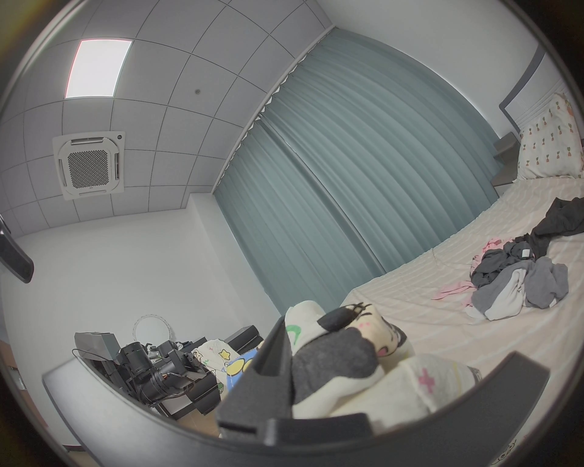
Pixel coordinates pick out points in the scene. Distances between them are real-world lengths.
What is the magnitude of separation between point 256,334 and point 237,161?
2581 mm

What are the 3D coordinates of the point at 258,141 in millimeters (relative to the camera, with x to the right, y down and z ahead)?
(-458, -1292, 1983)

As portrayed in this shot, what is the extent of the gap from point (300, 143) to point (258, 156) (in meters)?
0.682

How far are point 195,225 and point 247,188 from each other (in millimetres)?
1168

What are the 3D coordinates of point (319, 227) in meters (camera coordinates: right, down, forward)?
(0.309, -0.064, 1.698)

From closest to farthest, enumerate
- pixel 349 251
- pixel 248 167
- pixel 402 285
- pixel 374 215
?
1. pixel 402 285
2. pixel 374 215
3. pixel 349 251
4. pixel 248 167

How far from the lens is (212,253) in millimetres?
2247

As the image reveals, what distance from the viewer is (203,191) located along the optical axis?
267.3 cm

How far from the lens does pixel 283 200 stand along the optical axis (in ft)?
6.274

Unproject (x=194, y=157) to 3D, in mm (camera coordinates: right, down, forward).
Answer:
(-1426, -1123, 1949)

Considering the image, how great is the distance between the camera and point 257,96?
65.45 inches

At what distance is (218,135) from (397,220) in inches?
96.20

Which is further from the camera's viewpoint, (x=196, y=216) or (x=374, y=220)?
(x=196, y=216)

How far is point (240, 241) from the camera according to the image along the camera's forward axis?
251.5 centimetres

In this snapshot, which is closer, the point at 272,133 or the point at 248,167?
the point at 272,133

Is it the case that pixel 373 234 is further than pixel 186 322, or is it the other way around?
pixel 186 322

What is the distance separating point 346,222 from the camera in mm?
1513

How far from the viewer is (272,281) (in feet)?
7.336

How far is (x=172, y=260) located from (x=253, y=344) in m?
1.692

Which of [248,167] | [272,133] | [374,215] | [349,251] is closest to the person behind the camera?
[374,215]

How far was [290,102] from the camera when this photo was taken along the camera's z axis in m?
1.603

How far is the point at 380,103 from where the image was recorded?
1091 mm

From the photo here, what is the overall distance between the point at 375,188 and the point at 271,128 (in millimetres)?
1506
